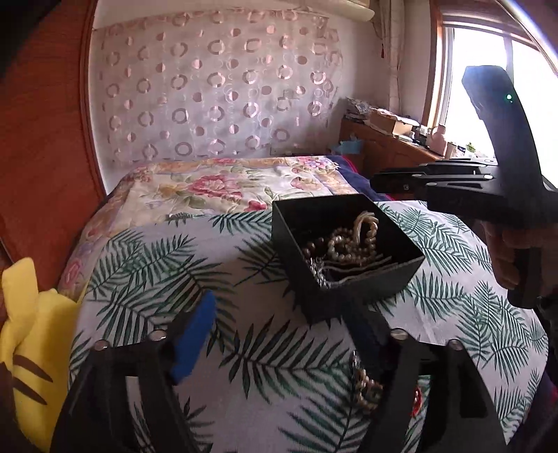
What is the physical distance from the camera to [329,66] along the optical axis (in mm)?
1556

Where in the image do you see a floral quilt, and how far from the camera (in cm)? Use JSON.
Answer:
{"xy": [226, 185], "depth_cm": 104.2}

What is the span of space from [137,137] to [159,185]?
108.0cm

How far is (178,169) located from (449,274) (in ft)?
4.33

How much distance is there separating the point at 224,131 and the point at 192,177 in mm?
931

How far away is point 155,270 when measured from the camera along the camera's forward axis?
8.71 inches

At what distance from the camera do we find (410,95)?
1.43 meters

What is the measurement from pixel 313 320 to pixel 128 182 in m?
1.21

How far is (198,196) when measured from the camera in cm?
91.4

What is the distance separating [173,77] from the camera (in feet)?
4.22

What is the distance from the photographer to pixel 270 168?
1.24m

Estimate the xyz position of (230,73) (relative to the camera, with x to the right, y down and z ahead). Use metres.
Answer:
(-0.418, -1.425, 1.423)

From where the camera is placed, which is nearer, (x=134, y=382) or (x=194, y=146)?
(x=134, y=382)

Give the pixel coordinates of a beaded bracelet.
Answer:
[366,383]

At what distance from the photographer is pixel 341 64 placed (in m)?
1.56

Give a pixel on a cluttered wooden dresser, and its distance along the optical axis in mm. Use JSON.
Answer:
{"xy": [383, 139], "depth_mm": 1525}

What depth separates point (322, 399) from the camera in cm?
13.1

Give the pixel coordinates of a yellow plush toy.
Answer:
(31, 331)

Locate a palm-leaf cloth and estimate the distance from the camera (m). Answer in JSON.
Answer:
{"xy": [167, 265], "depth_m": 0.230}

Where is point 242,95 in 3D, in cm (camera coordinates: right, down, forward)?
(-32.2, -126.5, 159.6)

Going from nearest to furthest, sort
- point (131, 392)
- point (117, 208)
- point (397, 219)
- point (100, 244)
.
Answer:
1. point (131, 392)
2. point (100, 244)
3. point (397, 219)
4. point (117, 208)

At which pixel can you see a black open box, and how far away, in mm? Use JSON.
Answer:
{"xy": [359, 289], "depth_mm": 169}

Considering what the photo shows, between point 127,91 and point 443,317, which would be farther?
point 127,91
